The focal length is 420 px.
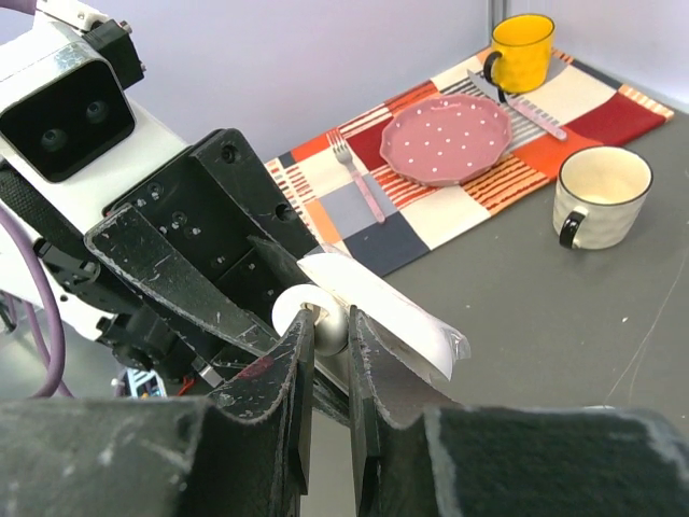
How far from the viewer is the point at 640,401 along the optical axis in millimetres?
394

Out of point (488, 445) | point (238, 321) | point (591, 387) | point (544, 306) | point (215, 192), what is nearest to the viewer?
point (488, 445)

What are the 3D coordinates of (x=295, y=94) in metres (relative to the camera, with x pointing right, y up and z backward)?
(-0.083, 0.283, -0.710)

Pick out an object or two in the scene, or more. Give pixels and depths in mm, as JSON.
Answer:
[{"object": "open lid", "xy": [388, 312], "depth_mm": 143}, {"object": "fork", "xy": [361, 178], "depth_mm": 661}]

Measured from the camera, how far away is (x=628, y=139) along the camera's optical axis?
0.566 metres

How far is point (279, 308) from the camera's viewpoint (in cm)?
15.7

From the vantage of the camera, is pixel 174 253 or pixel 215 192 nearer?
pixel 174 253

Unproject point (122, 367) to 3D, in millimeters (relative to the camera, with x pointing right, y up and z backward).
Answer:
(-306, -146, -577)

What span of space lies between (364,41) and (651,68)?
0.438 meters

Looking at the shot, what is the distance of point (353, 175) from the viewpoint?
670mm

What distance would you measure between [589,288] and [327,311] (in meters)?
0.427

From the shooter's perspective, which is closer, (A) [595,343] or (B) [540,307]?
(A) [595,343]

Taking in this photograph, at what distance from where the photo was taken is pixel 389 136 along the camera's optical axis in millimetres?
681

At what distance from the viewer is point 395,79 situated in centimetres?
78.6

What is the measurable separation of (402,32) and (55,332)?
0.703m

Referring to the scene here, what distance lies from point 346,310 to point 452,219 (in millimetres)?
451

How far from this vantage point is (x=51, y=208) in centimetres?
22.7

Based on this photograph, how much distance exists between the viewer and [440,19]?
0.753 metres
